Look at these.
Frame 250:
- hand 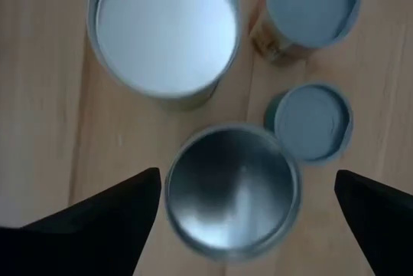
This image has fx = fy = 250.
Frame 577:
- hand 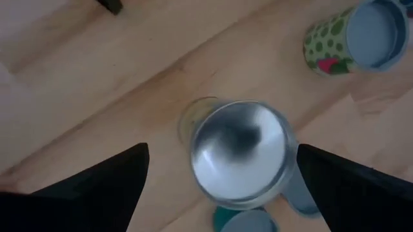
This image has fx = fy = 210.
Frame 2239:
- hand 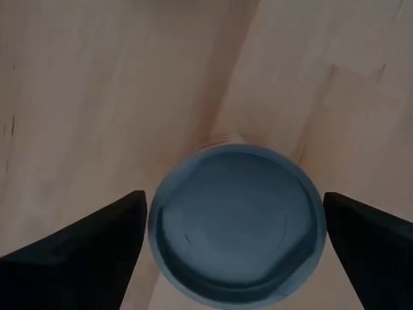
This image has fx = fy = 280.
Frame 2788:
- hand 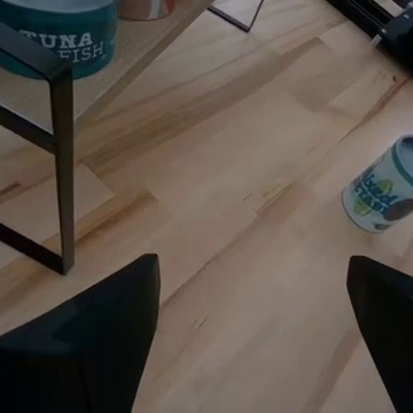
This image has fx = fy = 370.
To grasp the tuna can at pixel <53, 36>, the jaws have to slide left.
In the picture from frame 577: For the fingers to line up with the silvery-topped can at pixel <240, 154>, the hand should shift 0.4 inches right.
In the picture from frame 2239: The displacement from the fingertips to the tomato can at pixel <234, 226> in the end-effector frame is 0.1 inches left, 0.3 inches down and 0.1 inches back.
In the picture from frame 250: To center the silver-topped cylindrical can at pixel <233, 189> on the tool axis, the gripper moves 0.3 inches left and 0.3 inches down.
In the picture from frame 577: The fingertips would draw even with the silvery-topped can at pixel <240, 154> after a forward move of 0.6 inches.
